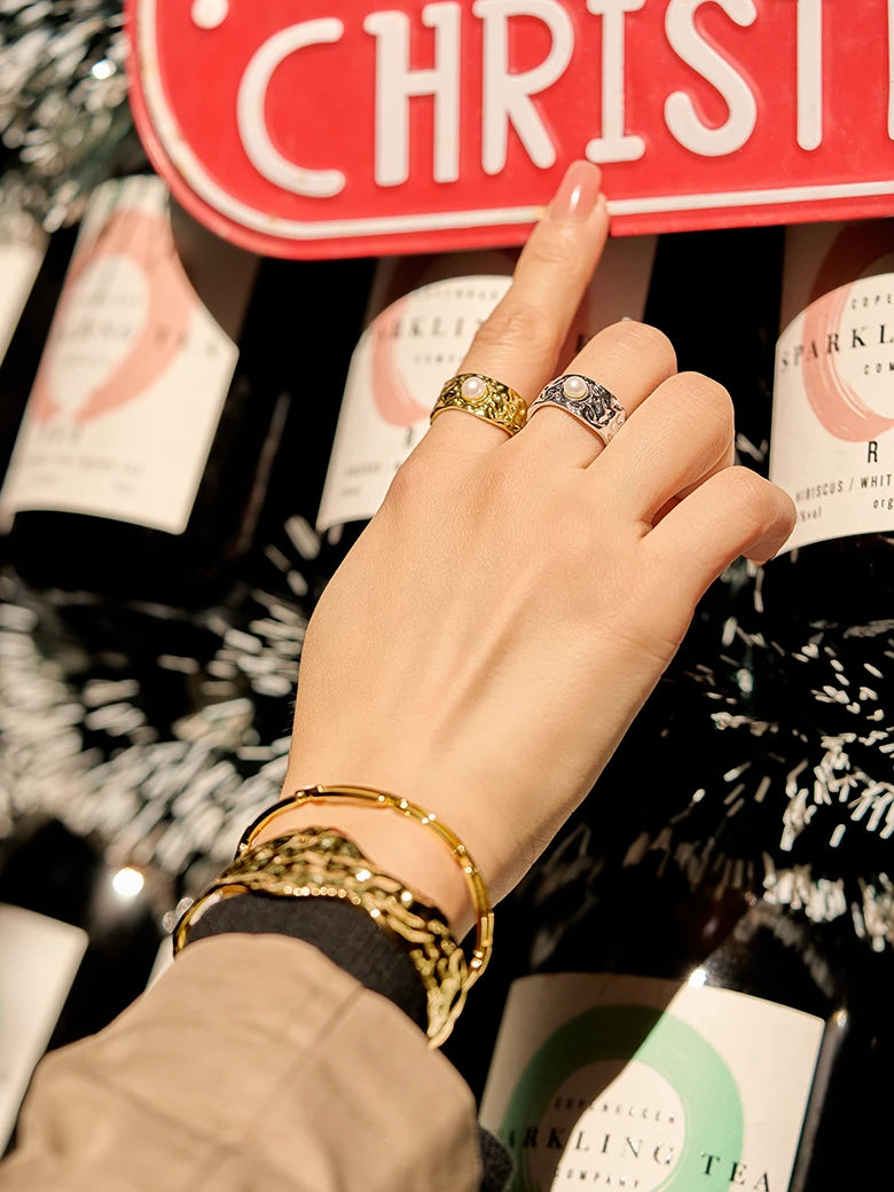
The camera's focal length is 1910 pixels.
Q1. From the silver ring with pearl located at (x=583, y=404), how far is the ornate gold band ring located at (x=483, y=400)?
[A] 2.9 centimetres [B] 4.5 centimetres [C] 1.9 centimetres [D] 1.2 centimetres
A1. [A] 2.9 centimetres

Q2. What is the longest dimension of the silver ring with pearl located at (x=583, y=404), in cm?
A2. 2.1 centimetres

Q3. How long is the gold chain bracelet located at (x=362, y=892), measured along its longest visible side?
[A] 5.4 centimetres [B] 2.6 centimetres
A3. [A] 5.4 centimetres

